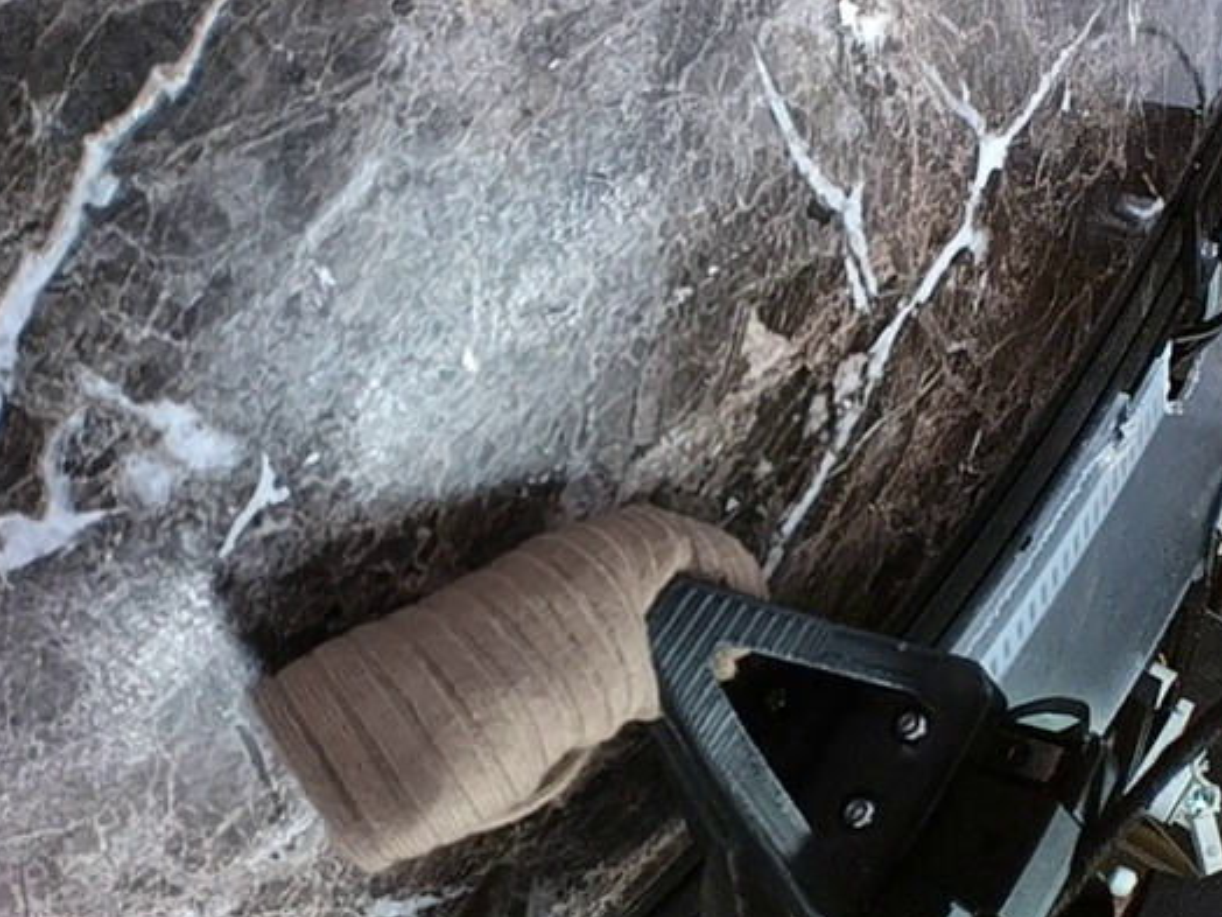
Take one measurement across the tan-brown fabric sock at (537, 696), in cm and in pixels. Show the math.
Actual span: about 4.0 cm
Opposite edges: (476, 573), (575, 772)
Span in the image = sqrt((575 - 476)^2 + (772 - 573)^2) = 222 px
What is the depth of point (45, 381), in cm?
9.3
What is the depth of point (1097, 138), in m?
0.240
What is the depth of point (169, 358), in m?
0.103
